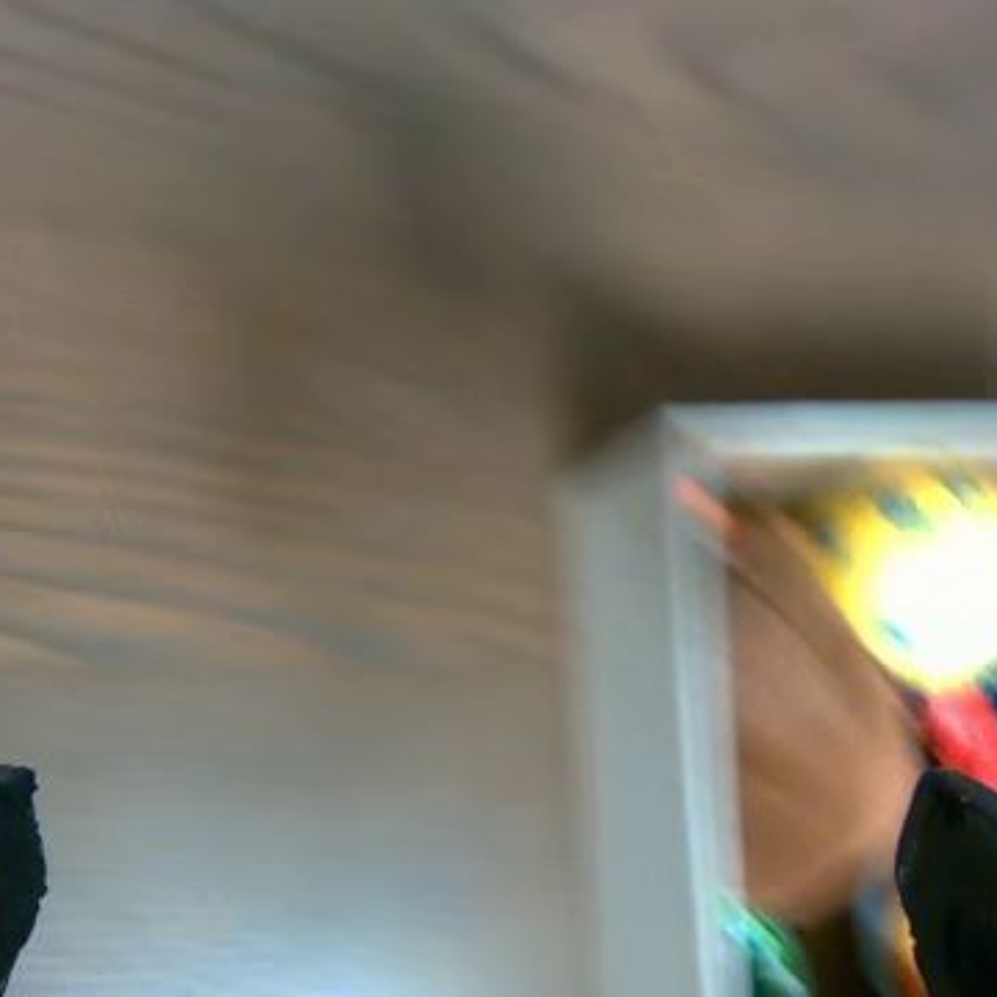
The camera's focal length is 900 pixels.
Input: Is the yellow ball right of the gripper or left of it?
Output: right
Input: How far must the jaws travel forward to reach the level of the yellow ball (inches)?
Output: 6.0
